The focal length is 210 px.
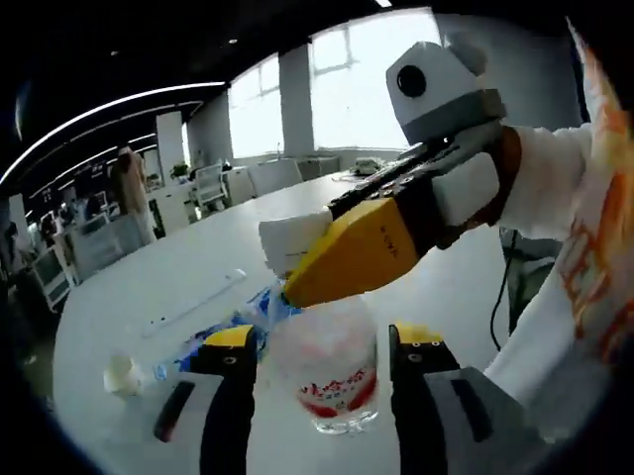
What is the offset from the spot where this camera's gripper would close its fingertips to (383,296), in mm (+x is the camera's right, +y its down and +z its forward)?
(120, 68, 255)

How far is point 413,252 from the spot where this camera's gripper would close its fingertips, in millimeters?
77

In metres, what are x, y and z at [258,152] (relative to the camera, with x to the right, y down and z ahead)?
(-1.193, -1.510, 3.513)

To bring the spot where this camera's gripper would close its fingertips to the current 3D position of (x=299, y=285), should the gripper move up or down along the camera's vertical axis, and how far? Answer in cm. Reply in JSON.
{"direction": "up", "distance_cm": 3.3}

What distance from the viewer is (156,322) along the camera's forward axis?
320 mm

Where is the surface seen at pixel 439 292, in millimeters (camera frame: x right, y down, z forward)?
(234, 116, 363)

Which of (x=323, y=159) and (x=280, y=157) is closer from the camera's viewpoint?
(x=323, y=159)

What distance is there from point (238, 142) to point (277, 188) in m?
3.19

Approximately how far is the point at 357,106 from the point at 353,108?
0.194 feet

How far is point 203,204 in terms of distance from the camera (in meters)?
2.80

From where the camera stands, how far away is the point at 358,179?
1.38 meters

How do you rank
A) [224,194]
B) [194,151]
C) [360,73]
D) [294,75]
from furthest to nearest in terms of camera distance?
[194,151] → [224,194] → [294,75] → [360,73]

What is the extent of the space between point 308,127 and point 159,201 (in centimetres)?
233.4

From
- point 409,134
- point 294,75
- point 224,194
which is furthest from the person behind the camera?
point 224,194

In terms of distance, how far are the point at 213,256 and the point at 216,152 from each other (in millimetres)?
4921

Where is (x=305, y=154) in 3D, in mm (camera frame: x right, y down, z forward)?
(-247, -1145, 2835)

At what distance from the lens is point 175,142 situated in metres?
4.15

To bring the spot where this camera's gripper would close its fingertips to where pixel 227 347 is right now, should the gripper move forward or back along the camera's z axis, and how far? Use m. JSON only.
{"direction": "back", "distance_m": 0.047}

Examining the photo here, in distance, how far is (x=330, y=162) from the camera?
7.779ft

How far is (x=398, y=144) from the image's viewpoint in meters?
2.03

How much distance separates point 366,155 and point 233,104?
10.738ft

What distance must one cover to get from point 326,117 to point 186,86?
115.52 inches

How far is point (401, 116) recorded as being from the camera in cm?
12.5

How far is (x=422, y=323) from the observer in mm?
305

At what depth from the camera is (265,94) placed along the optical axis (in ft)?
9.48

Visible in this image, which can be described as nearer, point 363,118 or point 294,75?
point 363,118

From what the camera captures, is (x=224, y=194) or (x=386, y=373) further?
(x=224, y=194)
